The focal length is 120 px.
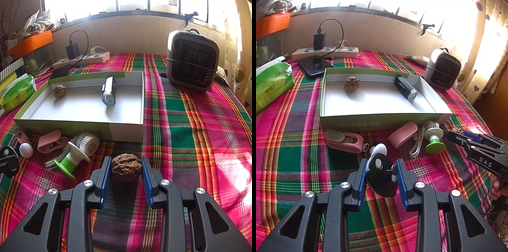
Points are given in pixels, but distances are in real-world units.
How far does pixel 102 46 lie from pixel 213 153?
604 mm

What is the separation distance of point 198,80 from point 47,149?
0.312 meters

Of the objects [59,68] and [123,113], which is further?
[59,68]

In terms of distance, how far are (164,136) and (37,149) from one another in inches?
7.82

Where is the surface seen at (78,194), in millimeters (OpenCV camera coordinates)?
(-31, 44, 63)

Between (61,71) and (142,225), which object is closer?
(142,225)

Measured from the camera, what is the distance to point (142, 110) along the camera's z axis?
0.145 metres

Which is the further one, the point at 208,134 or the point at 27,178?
the point at 208,134

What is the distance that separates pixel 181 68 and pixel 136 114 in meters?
0.149

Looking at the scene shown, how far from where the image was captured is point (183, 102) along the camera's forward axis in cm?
21.0

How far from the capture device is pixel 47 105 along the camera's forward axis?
22.6 cm

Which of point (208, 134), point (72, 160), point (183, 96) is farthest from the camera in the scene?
point (183, 96)

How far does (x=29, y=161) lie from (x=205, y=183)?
25.1 cm

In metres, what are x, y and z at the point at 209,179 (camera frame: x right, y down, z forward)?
(0.104, 0.066, 0.110)

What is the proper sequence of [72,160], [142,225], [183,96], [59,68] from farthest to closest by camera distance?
1. [59,68]
2. [183,96]
3. [72,160]
4. [142,225]

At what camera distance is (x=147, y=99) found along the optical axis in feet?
0.716

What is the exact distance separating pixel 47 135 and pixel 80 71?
0.911 ft

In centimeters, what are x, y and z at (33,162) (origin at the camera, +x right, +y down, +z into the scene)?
(-14.2, 5.5, 13.6)

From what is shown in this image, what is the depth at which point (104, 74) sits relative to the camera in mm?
235

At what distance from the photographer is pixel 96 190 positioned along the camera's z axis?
0.072 m

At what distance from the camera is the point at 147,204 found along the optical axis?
4.02 inches

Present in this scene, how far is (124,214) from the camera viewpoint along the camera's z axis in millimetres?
96

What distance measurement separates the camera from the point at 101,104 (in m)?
0.212
